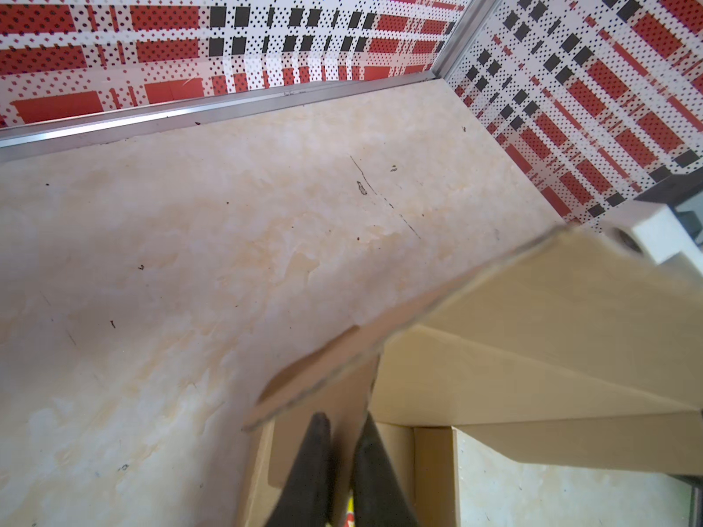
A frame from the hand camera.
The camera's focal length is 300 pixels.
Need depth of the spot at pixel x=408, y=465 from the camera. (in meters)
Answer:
0.263 meters
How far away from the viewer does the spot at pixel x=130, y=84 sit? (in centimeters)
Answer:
32.1 centimeters
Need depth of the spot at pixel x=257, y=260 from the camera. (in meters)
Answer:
0.298 meters
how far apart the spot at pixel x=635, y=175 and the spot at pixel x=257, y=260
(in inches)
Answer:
26.0 inches
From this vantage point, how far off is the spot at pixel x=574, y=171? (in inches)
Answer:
23.6 inches
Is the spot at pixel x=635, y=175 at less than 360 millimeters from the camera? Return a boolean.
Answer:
false
